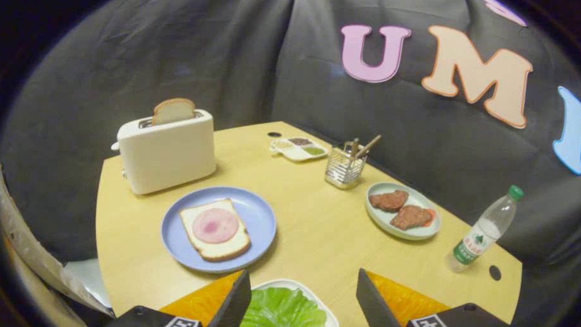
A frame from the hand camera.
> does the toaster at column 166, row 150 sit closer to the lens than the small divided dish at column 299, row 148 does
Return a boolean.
True
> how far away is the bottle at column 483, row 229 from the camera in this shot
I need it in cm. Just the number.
23.4
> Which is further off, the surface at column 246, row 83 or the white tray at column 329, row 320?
surface at column 246, row 83
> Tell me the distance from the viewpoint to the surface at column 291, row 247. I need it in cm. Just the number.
33.9
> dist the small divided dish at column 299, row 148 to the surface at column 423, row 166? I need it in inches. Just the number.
16.6
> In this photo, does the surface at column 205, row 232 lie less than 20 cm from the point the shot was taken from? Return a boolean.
False
